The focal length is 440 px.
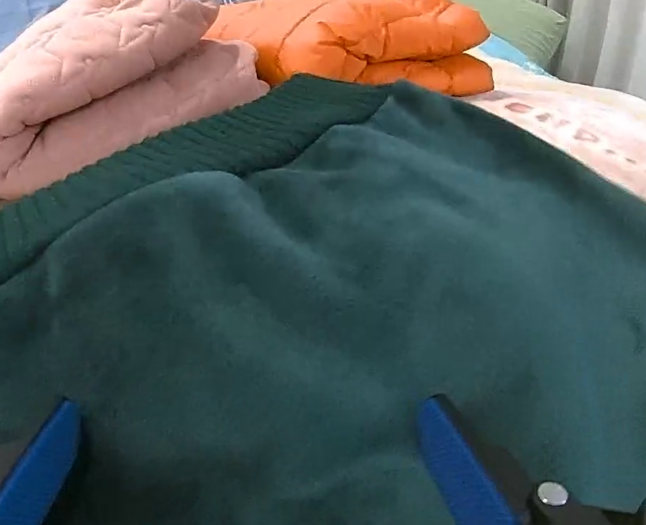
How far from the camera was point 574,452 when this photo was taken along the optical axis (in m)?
0.099

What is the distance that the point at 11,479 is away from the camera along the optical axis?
6.0 cm

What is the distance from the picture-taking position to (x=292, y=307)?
0.128m

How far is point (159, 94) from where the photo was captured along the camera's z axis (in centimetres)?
26.6

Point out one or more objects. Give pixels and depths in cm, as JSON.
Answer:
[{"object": "sweater", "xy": [245, 315], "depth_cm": 12.4}]

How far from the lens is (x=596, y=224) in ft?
0.559

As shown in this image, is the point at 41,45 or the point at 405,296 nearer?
the point at 405,296

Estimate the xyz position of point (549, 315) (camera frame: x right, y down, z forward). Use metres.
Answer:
(0.076, 0.016, 0.131)

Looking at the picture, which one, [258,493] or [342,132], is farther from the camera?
[342,132]

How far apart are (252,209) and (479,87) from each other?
309mm

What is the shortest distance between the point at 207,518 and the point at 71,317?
0.073m

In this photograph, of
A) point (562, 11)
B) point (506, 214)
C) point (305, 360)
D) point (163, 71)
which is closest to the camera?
point (305, 360)

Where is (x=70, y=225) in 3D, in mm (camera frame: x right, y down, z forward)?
(-90, -14, 139)

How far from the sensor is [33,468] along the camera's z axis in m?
0.068

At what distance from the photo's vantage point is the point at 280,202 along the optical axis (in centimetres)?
16.2

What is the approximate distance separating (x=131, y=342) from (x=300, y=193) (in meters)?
0.085

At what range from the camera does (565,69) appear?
0.976 meters

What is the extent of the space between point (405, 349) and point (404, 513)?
0.154 ft
